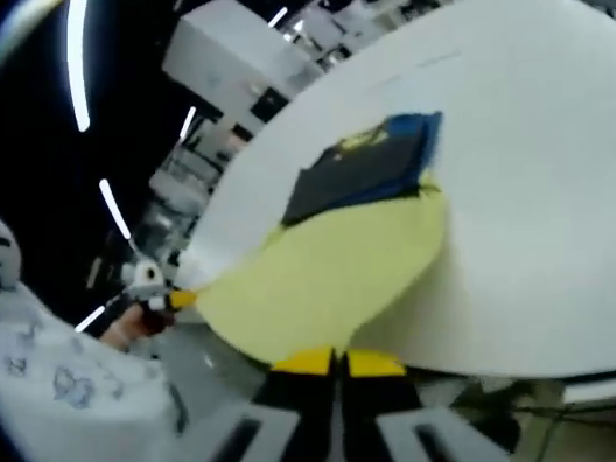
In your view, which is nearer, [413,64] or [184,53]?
[413,64]

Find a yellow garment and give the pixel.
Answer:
[328,264]

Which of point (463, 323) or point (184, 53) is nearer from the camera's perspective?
point (463, 323)

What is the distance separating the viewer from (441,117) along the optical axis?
0.30 metres

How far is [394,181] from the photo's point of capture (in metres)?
0.29

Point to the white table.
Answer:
(555,163)

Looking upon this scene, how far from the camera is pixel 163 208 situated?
5.50m

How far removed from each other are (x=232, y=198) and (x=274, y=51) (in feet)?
8.56

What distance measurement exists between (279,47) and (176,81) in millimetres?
1542

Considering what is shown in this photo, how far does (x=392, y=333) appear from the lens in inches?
8.27

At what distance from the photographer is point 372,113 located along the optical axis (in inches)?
18.61

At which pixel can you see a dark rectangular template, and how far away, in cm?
(365, 170), 35.4 cm

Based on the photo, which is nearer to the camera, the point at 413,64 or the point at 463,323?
the point at 463,323

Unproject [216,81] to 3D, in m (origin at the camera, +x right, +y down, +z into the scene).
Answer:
(-1.247, -1.938, 2.604)

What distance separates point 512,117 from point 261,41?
3356mm

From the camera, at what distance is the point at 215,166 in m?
6.31

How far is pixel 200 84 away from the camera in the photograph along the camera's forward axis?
268.8cm

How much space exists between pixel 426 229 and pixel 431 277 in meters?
0.05

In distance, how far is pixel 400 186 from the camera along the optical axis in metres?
0.28

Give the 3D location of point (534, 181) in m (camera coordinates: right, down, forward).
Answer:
(0.213, -0.049, 0.154)

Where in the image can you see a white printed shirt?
(30, 376)
